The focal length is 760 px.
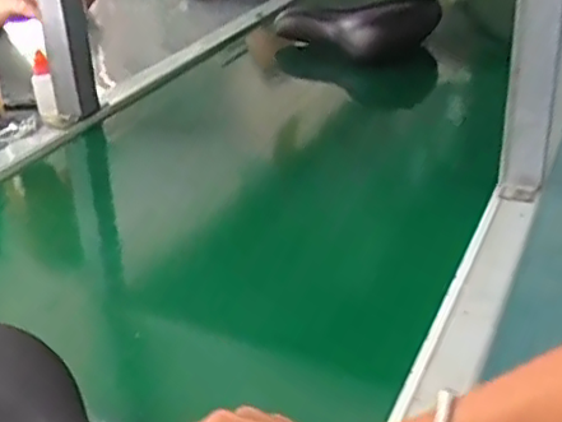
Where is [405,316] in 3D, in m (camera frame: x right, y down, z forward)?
(0.257, 0.219, 1.588)

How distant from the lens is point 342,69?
1.182 m

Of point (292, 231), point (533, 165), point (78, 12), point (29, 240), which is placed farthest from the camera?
point (292, 231)

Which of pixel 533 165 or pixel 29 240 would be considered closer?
pixel 533 165

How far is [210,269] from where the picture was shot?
1.679 m

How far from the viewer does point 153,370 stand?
42.17 inches

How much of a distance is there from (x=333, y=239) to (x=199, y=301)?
37.2 centimetres

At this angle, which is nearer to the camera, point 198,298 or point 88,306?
point 88,306

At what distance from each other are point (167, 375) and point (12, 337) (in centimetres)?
63.1

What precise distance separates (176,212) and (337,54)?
0.608 metres

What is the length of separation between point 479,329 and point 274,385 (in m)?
0.540

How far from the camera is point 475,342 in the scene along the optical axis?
1.891ft

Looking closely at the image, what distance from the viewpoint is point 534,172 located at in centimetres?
72.6

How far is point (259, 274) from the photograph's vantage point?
1659mm

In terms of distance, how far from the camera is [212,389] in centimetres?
107.7

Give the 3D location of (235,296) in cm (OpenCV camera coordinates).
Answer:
(-10.3, 19.2, 169.8)

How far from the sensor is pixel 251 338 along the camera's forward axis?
172.4cm

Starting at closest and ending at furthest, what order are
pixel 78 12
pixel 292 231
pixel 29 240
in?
pixel 78 12 → pixel 29 240 → pixel 292 231

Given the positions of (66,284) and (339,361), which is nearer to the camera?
(66,284)

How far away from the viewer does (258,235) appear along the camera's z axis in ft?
5.294

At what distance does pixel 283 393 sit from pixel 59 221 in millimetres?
396

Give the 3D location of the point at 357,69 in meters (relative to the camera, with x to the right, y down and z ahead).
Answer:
(0.114, -0.213, 1.161)

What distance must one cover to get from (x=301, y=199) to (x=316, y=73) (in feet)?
1.201
